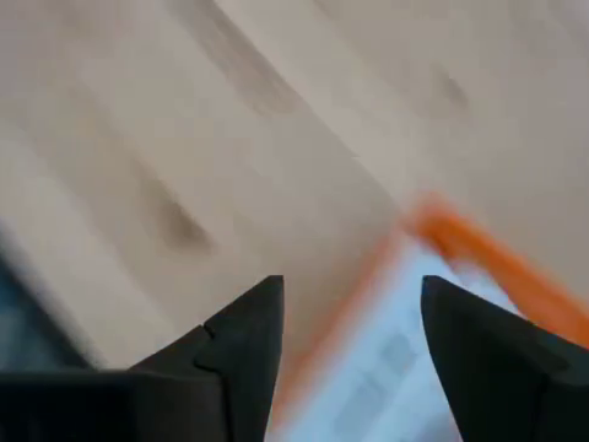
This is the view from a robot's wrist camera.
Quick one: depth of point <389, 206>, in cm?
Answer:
22.4 centimetres
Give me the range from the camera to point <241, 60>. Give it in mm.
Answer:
229 millimetres
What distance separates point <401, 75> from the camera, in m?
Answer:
0.228 metres
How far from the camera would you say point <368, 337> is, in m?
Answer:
0.220 metres
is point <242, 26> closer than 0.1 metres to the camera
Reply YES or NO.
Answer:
NO
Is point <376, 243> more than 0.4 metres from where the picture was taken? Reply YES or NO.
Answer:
NO
